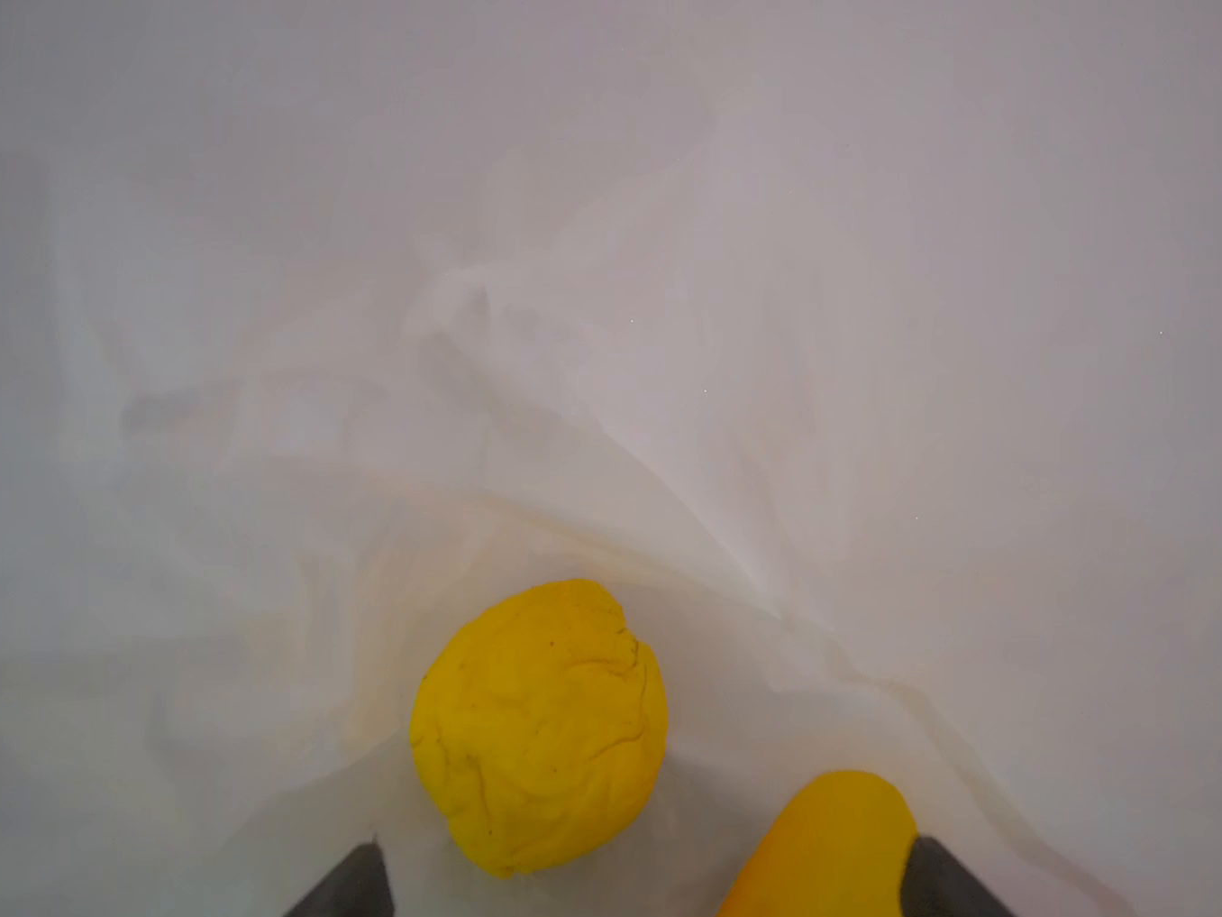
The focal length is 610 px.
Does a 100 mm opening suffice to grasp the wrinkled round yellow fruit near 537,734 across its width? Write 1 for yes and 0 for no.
1
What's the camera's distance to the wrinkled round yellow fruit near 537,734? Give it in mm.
I'd estimate 151 mm.
